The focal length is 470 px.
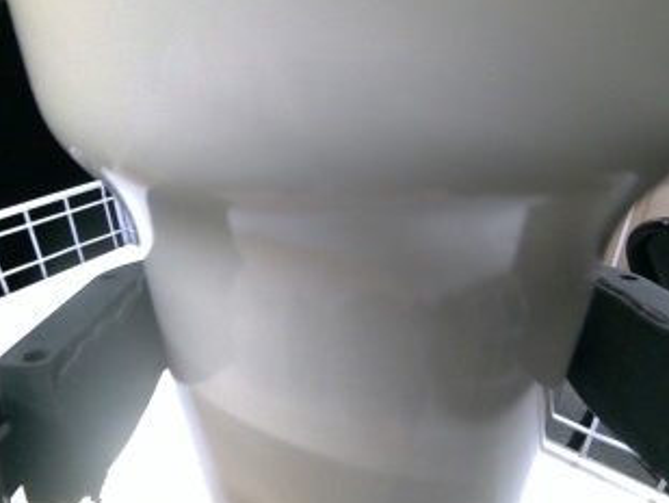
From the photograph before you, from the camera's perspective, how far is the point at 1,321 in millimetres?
259

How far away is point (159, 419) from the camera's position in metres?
0.199

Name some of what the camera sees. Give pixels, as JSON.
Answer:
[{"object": "tumbler", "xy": [347, 319]}]

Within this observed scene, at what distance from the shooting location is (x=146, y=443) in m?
0.187

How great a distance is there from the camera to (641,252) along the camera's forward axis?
23.48 inches
